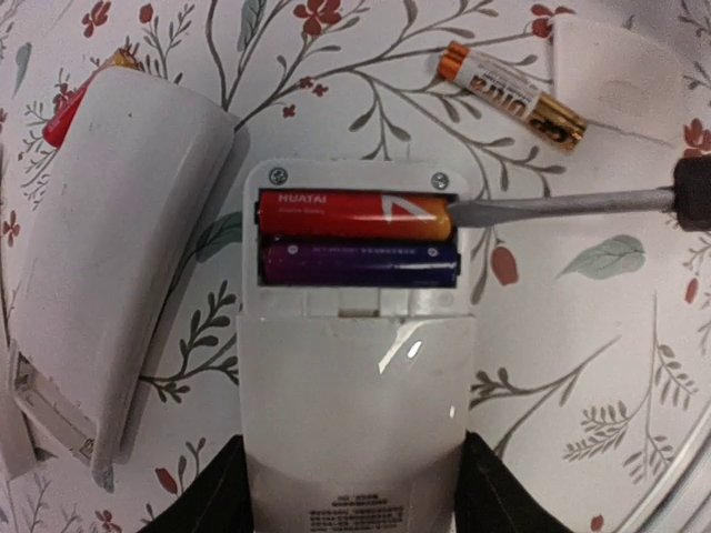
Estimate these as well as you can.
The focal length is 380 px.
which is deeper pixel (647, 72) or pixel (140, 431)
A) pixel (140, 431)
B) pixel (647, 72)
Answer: A) pixel (140, 431)
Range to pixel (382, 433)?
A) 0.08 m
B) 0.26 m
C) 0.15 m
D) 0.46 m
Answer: A) 0.08 m
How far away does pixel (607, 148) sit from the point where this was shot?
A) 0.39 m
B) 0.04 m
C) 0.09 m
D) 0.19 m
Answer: C) 0.09 m
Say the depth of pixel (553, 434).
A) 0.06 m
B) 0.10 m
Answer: B) 0.10 m
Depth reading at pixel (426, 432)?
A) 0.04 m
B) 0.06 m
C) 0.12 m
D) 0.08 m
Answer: D) 0.08 m
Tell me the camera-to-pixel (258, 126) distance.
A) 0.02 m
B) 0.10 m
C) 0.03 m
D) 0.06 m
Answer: B) 0.10 m
